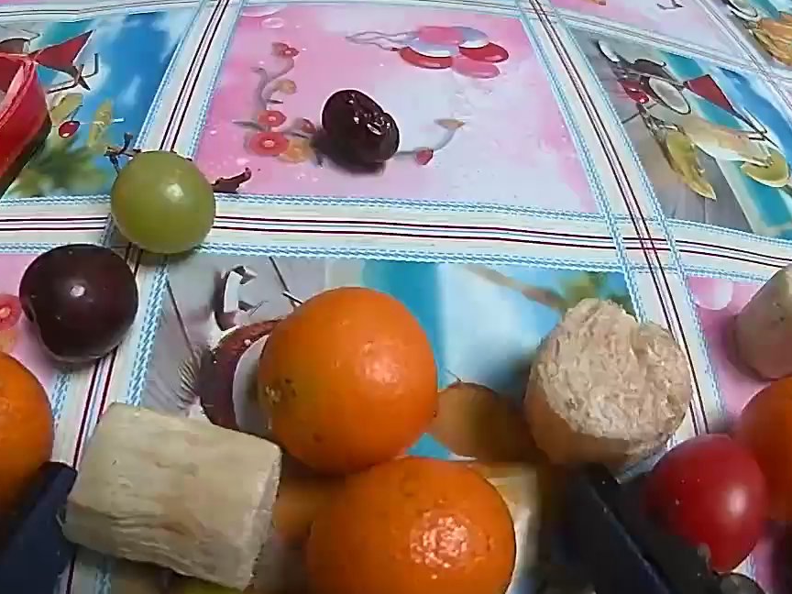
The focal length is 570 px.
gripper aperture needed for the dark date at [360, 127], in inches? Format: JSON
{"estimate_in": 1.0}
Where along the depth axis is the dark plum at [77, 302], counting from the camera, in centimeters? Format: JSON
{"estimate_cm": 11.4}
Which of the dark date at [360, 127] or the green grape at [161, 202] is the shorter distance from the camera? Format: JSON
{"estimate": "green grape"}
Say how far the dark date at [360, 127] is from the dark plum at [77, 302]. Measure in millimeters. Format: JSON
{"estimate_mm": 91}
